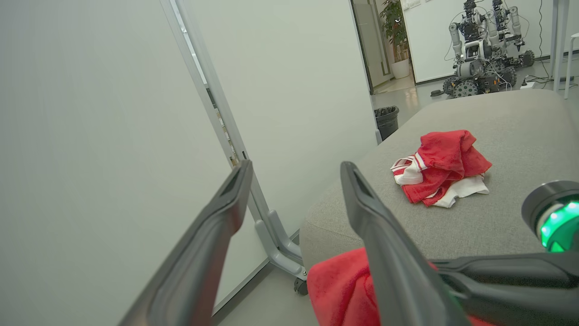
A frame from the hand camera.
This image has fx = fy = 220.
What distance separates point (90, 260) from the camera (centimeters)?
51.2
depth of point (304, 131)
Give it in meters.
1.000
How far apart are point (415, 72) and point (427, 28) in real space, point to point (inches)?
25.3
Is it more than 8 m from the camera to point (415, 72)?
No.
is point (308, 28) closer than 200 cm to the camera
Yes.
